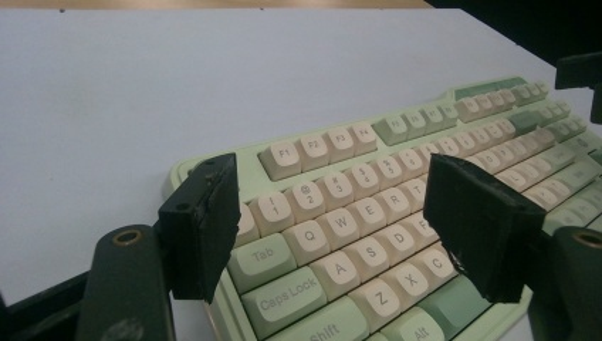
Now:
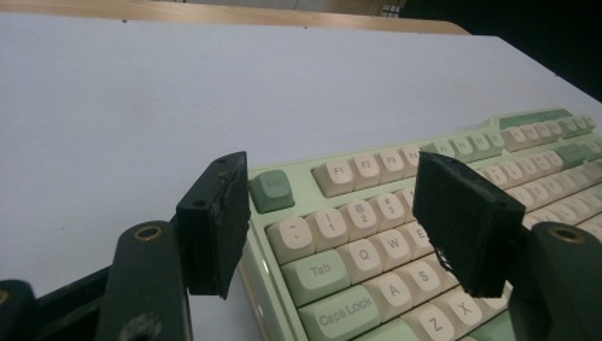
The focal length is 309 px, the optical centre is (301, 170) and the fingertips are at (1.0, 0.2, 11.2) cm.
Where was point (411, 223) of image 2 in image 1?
[360, 200]
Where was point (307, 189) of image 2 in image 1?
[253, 174]
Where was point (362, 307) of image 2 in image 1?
[306, 288]
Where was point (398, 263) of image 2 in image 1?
[346, 242]
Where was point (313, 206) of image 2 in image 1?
[258, 191]
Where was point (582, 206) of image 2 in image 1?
[532, 171]
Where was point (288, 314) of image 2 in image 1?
[230, 302]
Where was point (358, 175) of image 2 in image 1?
[305, 156]
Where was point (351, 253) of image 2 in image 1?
[296, 235]
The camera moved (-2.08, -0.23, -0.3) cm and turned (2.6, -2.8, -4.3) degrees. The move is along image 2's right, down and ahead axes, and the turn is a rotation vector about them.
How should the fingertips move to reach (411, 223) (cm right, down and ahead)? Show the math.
Match in image 1: (360, 200)
Lens distortion: small
Without the rotation = (360, 200) rotated by (-2.6, 2.8, 4.3) degrees = (373, 220)
Disparity in x = 373 − 411 = -38 px
Pixels from centre = 373 − 301 = 72 px
Depth = (focal length × move right − pixels from centre × move ahead) ÷ disparity = (309 × (-2.08) − 72 × (-0.3)) ÷ (-38) = (-642.72 − (-21.6)) ÷ (-38) = -621.12 ÷ (-38) = 16.3 cm
Right of the camera = (x − centre x) × depth ÷ focal length = (411 − 301) × 16.3 ÷ 309 = 5.8 cm
Down from the camera = (y − centre y) × depth ÷ focal length = (223 − 170) × 16.3 ÷ 309 = 2.8 cm
From the fingertips = (right, down, depth) − fingertips = (5.8, 2.8, 16.3) − (1.0, 0.2, 11.2) = (4.8, 2.6, 5.1) cm
Would closing now pinch that exact spot? no
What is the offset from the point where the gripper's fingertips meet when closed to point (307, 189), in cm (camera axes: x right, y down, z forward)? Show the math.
Match in image 1: (253, 174)
Lens distortion: small
Without the rotation = (253, 174) rotated by (-2.6, 2.8, 4.3) degrees = (268, 185)
Disparity in x = 268 − 307 = -39 px
Pixels from centre = 268 − 301 = -33 px
Depth = (focal length × move right − pixels from centre × move ahead) ÷ disparity = (309 × (-2.08) − (-33) × (-0.3)) ÷ (-39) = (-642.72 − 9.9) ÷ (-39) = -652.62 ÷ (-39) = 16.7 cm
Right of the camera = (x − centre x) × depth ÷ focal length = (307 − 301) × 16.7 ÷ 309 = 0.3 cm
Down from the camera = (y − centre y) × depth ÷ focal length = (189 − 170) × 16.7 ÷ 309 = 1.0 cm
From the fingertips = (right, down, depth) − fingertips = (0.3, 1.0, 16.7) − (1.0, 0.2, 11.2) = (-0.7, 0.8, 5.5) cm
Would closing now pinch that exact spot? no
